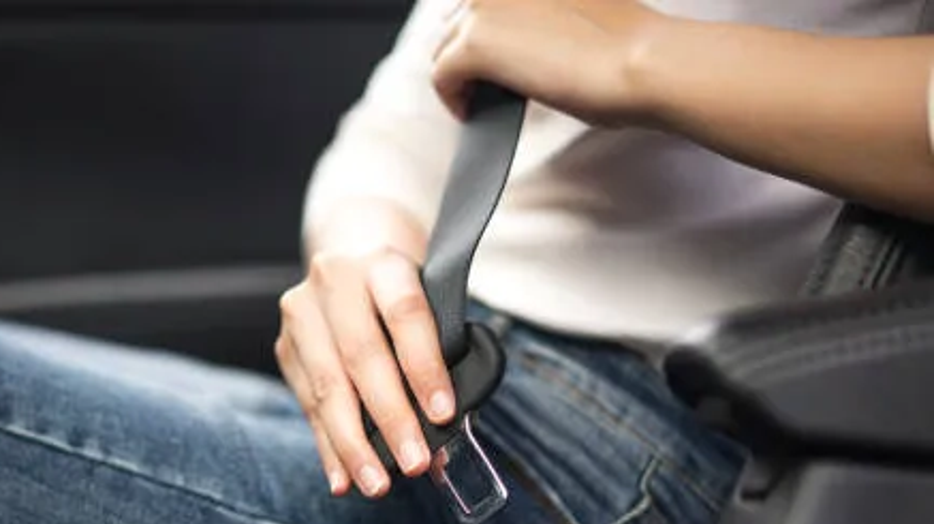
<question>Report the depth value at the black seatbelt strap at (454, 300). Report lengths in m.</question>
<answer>1.36</answer>
